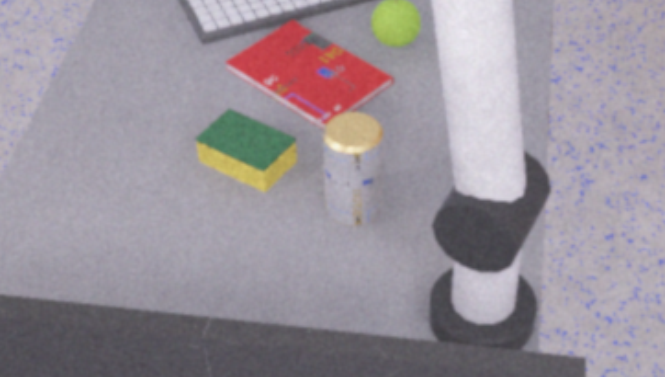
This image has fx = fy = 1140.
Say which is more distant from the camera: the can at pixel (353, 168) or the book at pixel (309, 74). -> the book
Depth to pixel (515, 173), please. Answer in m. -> ~1.04 m
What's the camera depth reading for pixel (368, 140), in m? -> ~1.24 m
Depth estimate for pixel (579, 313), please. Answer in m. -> ~2.05 m
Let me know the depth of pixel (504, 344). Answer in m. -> ~1.16 m
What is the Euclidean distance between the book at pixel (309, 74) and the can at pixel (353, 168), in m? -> ~0.29 m
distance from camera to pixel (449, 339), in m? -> ~1.17 m
